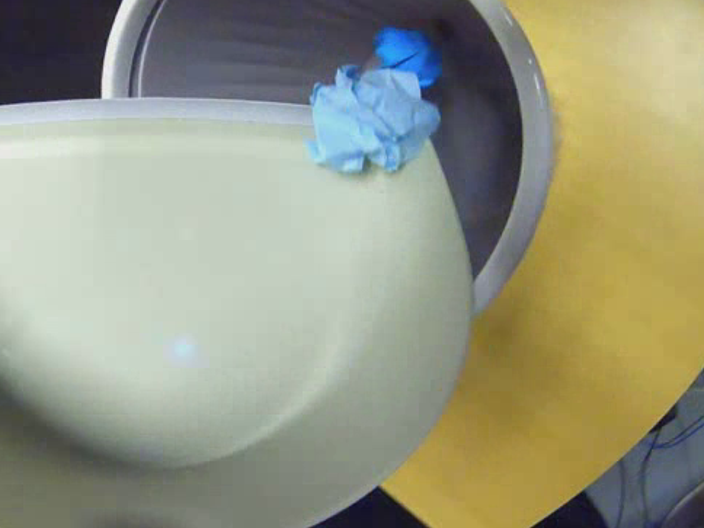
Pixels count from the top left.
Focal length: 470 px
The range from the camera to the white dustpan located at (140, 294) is 0.12 metres.
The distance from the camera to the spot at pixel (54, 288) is 0.11 metres.
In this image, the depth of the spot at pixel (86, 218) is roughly 0.12 metres.
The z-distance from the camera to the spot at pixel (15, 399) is 0.10 metres.
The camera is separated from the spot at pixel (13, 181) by 0.11 metres.
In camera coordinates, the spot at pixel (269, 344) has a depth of 0.14 metres.
